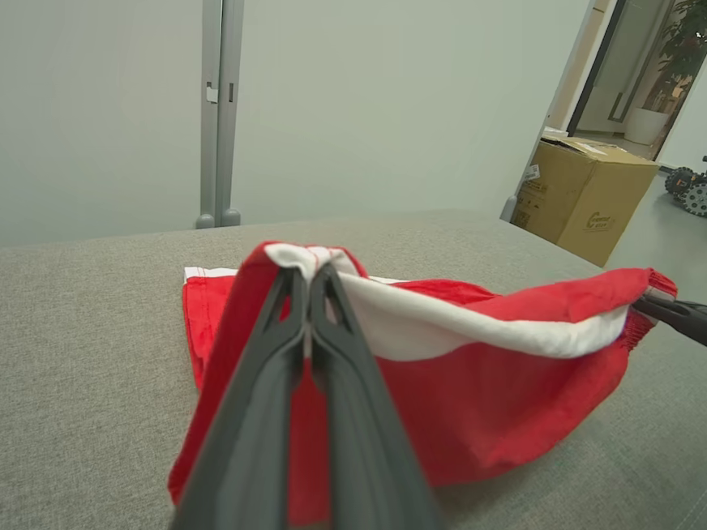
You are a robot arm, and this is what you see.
[request] Please verify whether the lens is less than 280 millimeters from point (49, 61).
[reply] no
[request] Can you tell how far point (639, 403) is from the camera?
[reply] 351 millimeters
[request] Find the distance between point (644, 365) and point (639, 403).
[reply] 64 millimeters
[request] Need to know the nearer one: point (137, 260) or point (546, 232).
[reply] point (137, 260)
[request] Is point (157, 67) nearer to the camera than point (644, 365), or the other way round?
[reply] point (644, 365)
[request] How far back from the lens is point (112, 282)?
[reply] 313 millimeters
[request] Please estimate how far point (546, 232) lies from point (157, 67).
[reply] 1138 millimeters
